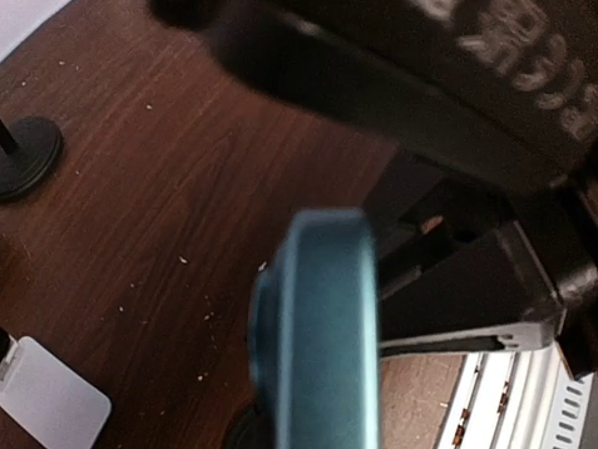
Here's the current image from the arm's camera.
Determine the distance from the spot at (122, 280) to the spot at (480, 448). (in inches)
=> 12.8 in
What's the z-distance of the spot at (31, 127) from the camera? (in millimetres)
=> 409 mm
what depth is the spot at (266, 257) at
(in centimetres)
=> 35.1 cm
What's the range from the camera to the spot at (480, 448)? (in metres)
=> 0.273 m
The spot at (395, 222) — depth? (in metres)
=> 0.100 m
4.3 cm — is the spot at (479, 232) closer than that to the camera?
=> no
